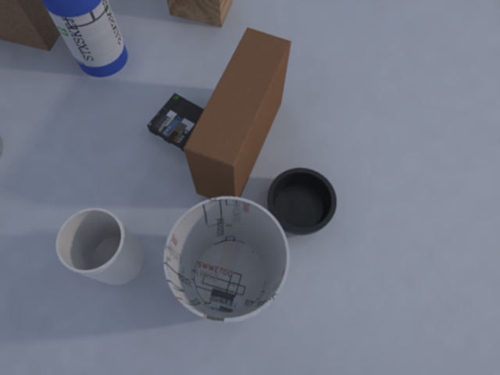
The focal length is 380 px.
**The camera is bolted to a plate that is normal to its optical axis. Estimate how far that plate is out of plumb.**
67°

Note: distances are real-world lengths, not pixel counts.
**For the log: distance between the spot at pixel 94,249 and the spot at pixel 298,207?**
6.5 inches

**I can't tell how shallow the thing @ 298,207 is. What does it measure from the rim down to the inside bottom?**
0.7 inches

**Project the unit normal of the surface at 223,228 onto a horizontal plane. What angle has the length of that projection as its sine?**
80°

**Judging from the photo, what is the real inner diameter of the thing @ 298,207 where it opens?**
1.8 inches

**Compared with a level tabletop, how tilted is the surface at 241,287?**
0°

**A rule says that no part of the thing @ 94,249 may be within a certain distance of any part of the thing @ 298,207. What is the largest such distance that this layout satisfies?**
4.1 inches

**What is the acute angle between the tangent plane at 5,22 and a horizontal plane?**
90°

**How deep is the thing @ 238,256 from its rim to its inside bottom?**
2.8 inches

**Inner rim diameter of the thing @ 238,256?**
2.8 inches

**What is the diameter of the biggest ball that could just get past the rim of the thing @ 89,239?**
1.6 inches

